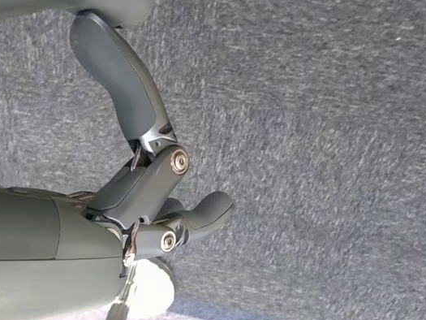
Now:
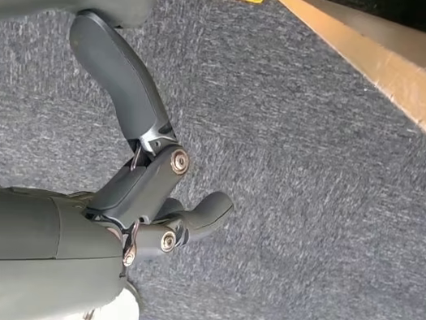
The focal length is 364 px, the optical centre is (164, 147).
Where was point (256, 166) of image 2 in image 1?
[284, 132]
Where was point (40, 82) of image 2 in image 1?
[58, 64]
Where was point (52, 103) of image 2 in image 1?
[71, 85]
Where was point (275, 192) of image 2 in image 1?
[306, 157]
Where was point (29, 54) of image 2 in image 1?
[45, 36]
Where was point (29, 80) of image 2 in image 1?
[47, 63]
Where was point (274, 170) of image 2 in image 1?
[304, 135]
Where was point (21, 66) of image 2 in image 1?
[38, 50]
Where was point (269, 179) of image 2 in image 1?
[299, 144]
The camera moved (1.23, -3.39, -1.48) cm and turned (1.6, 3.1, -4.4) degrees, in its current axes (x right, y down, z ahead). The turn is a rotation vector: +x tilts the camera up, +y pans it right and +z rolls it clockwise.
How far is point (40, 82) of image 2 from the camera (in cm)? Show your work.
Match in image 1: (58, 64)
Lens distortion: small
Corrected for the turn = (58, 64) rotated by (-1.6, -3.1, 4.4) degrees = (43, 65)
Disparity in y = 65 - 82 = -17 px
Pixels from centre = 65 - 147 = -82 px
Depth = (focal length * move down - pixels from centre * move ahead) / disparity = (364 * (-3.39) - (-82) * (-1.48)) / (-17) = (-1233.96 - 121.36) / (-17) = -1355.32 / (-17) = 79.7 cm
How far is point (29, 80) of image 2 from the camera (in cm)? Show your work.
Match in image 1: (47, 63)
Lens distortion: small
Corrected for the turn = (47, 63) rotated by (-1.6, -3.1, 4.4) degrees = (32, 63)
Disparity in y = 63 - 80 = -17 px
Pixels from centre = 63 - 147 = -84 px
Depth = (focal length * move down - pixels from centre * move ahead) / disparity = (364 * (-3.39) - (-84) * (-1.48)) / (-17) = (-1233.96 - 124.32) / (-17) = -1358.28 / (-17) = 79.9 cm
